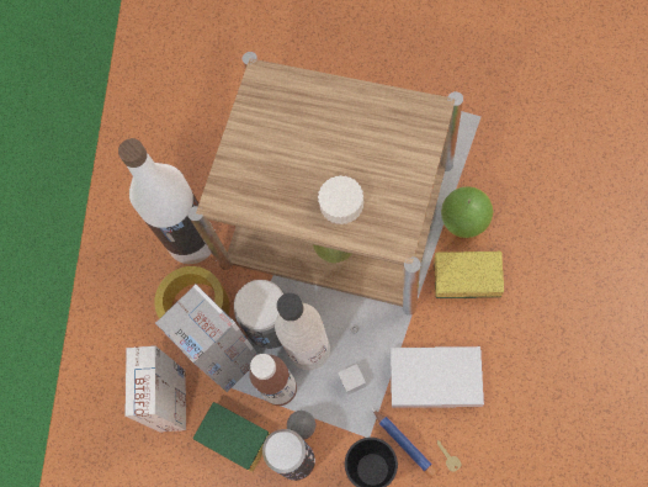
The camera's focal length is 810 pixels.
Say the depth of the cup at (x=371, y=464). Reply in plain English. Its depth is about 1090 mm.
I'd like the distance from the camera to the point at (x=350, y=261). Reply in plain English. 1184 mm from the camera.
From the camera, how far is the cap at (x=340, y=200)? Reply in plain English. Close to 993 mm.
